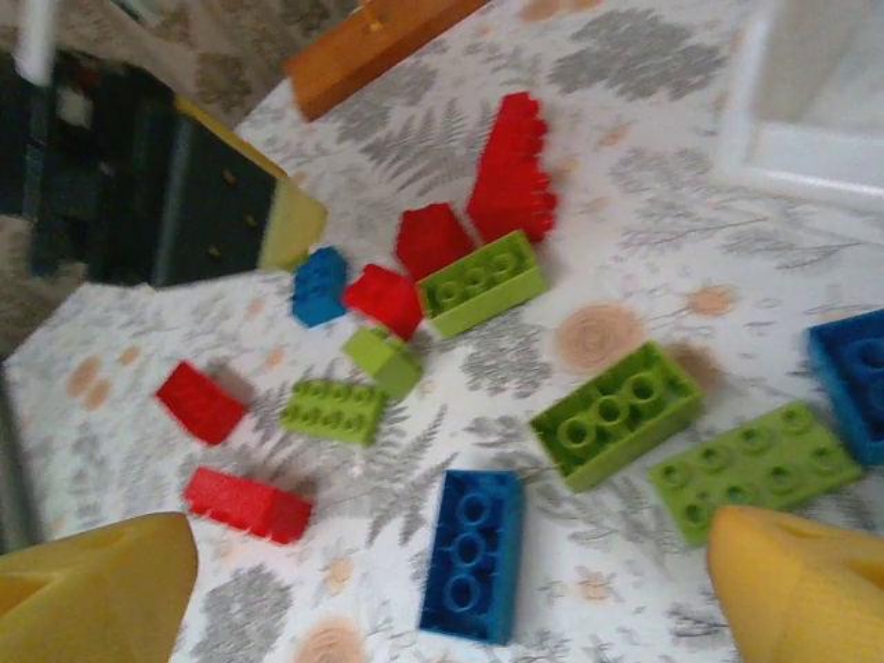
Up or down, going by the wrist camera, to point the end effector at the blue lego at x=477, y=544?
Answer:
down
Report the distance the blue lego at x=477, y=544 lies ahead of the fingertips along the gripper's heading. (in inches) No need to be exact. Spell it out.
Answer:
four inches
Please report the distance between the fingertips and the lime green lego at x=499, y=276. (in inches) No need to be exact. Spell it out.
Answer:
eight inches
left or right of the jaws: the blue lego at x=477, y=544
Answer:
right
